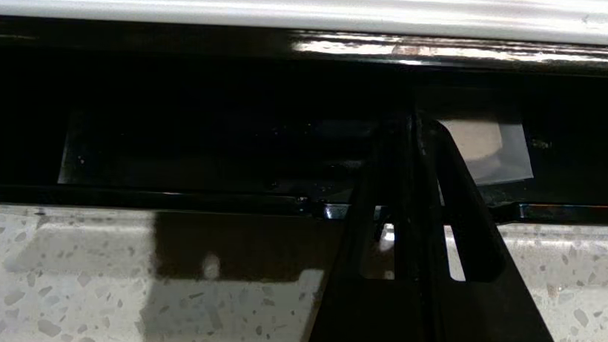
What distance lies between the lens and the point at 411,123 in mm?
122

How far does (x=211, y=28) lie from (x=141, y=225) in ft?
0.274

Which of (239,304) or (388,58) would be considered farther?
(239,304)

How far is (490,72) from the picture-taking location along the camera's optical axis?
0.092 metres

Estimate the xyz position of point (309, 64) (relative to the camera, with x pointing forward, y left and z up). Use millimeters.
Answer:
(96, -1, 21)

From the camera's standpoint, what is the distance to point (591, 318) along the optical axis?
14.3 cm

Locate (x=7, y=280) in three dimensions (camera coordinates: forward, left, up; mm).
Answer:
(159, 88, -33)

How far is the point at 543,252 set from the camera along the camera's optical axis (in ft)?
0.487

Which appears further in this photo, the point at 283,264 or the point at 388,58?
the point at 283,264

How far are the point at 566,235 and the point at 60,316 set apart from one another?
15.9cm

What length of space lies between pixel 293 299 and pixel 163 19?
90mm

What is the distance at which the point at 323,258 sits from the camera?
0.502ft

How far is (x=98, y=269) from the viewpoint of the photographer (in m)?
0.158

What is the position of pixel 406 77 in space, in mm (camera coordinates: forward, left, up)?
(98, -21, 19)

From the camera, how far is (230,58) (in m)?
0.097

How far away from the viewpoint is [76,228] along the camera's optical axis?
16.1cm

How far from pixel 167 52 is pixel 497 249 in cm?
7.3

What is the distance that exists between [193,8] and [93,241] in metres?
0.092

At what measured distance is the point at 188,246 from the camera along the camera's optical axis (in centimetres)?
15.7

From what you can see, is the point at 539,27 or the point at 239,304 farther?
the point at 239,304

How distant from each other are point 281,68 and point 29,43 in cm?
4.8
